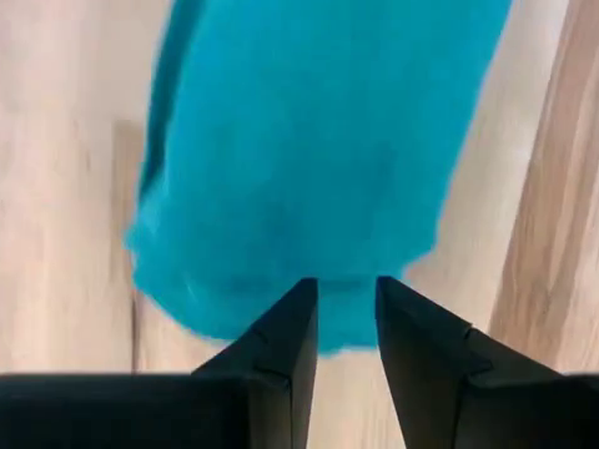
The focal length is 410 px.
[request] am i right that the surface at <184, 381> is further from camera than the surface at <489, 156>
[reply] Nope
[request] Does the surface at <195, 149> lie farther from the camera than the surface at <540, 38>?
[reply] Nope
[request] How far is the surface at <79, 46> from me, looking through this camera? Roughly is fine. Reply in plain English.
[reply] Relative to the camera, the surface at <79, 46> sits at a depth of 6 in.
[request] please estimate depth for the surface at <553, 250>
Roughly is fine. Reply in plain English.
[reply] From where the picture was taken, the surface at <553, 250> is about 6 in away.
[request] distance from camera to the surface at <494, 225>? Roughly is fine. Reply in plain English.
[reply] The estimated depth of the surface at <494, 225> from the camera is 6 in.
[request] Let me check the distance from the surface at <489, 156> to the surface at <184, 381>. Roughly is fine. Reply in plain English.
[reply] The estimated distance from the surface at <184, 381> to the surface at <489, 156> is 6 in.
